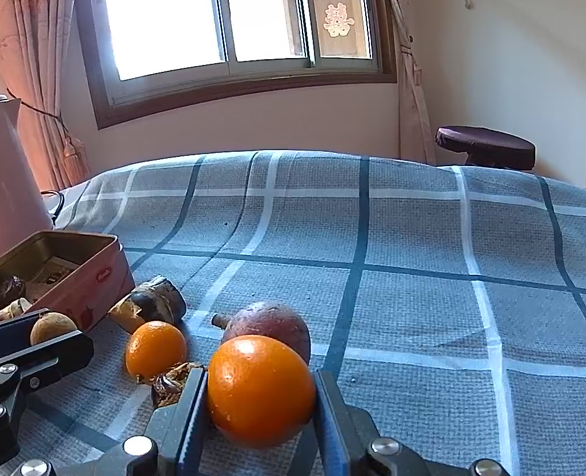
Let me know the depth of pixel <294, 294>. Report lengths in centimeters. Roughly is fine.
It's about 27 cm away.
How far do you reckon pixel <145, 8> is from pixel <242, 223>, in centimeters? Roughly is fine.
I'd say 127 cm.
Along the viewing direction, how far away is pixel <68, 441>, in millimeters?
Roughly 147 mm.
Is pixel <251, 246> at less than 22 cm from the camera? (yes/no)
No
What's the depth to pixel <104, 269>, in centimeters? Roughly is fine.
26 cm, roughly.
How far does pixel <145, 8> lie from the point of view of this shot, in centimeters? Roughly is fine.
110 cm.
